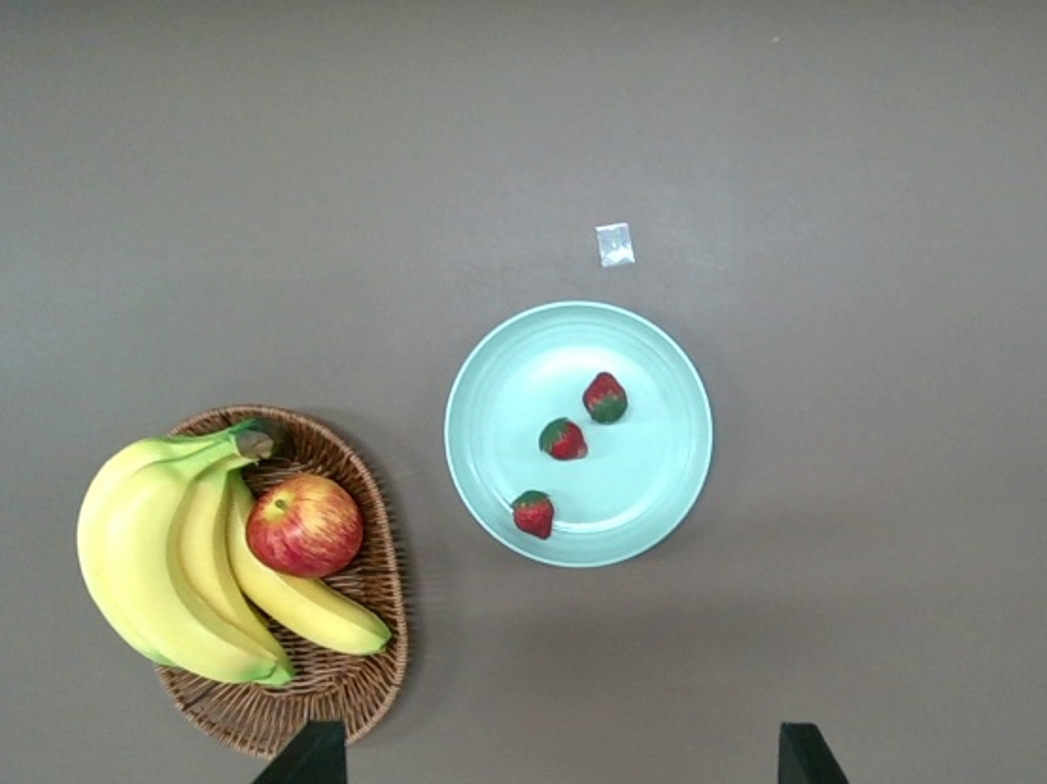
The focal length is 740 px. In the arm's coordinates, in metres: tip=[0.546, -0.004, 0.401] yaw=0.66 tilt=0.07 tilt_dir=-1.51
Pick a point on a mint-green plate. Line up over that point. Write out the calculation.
Mint-green plate: pixel (618, 499)
Where the gripper would land: (618, 466)
Gap right in the picture ≈ 0.000 m
Gap up in the picture ≈ -0.026 m
Picture right, in the arm's axes = (cos(yaw), sin(yaw)) = (cos(0.66), sin(0.66)) = (0.790, 0.613)
Picture up, in the arm's axes = (-sin(yaw), cos(yaw)) = (-0.613, 0.790)
Move = gap right × picture right + gap up × picture up = 0.000 × (0.790, 0.613) + (-0.026) × (-0.613, 0.790) = (0.016, -0.021) m
Target = tip + move = (0.546, -0.004) + (0.016, -0.021) = (0.562, -0.025) m
Distance to move = √(0.016² + (-0.021)²) = 0.026 m
Lined up before the move (within 0.02 m)? 0.026 ≥ 0.02, so no
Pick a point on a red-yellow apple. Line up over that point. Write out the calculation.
Red-yellow apple: pixel (305, 524)
Where the gripper would land: (618, 466)
Gap right in the picture ≈ -0.216 m
Gap up in the picture ≈ -0.027 m
Picture right, in the arm's axes = (cos(yaw), sin(yaw)) = (cos(0.66), sin(0.66)) = (0.790, 0.613)
Picture up, in the arm's axes = (-sin(yaw), cos(yaw)) = (-0.613, 0.790)
Move = gap right × picture right + gap up × picture up = -0.216 × (0.790, 0.613) + (-0.027) × (-0.613, 0.790) = (-0.154, -0.154) m
Target = tip + move = (0.546, -0.004) + (-0.154, -0.154) = (0.392, -0.158) m
Distance to move = √((-0.154)² + (-0.154)²) = 0.218 m
Lined up before the move (within 0.02 m)? 0.218 ≥ 0.02, so no
